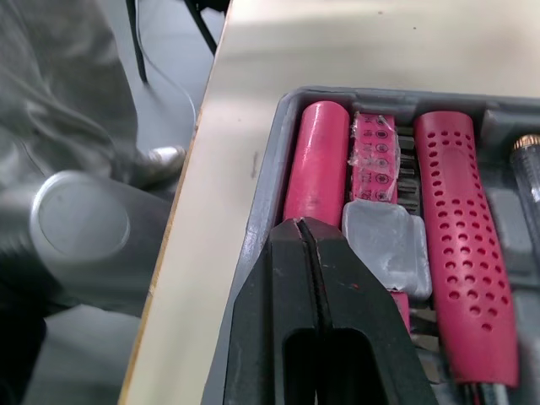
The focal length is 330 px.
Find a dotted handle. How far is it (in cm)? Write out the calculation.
Pixel: (459, 245)
Opposite edges: (430, 262), (501, 251)
Span in the image = √((501 − 430)² + (262 − 251)²) = 72 px
Physical span ≈ 2.0 cm
Depth = focal length × physical span ÷ span in the image = 330 × 2.0 ÷ 72 = 9.2 cm
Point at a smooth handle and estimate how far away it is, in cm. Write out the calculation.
Pixel: (316, 160)
Opposite edges: (294, 158), (347, 167)
Span in the image = √((347 − 294)² + (167 − 158)²) = 54 px
Physical span ≈ 1.9 cm
Depth = focal length × physical span ÷ span in the image = 330 × 1.9 ÷ 54 = 11.6 cm
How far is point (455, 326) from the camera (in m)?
0.089
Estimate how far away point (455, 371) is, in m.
0.086
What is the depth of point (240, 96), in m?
0.158
